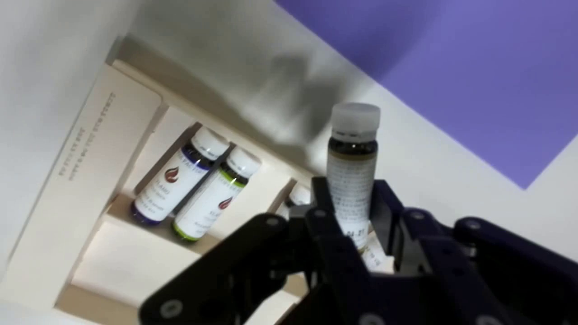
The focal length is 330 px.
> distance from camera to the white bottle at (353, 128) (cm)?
15.3
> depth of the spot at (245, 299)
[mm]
102
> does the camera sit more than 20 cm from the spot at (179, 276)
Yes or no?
No.
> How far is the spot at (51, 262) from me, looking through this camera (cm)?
21.9
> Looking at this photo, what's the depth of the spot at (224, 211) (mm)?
233
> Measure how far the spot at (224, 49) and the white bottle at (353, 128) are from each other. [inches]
4.3
